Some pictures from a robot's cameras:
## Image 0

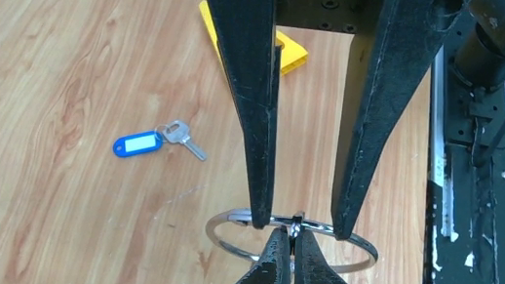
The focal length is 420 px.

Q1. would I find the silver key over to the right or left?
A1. left

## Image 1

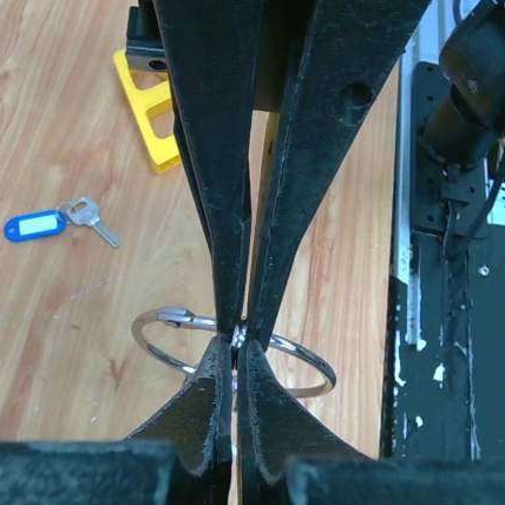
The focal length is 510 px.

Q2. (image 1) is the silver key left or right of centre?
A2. left

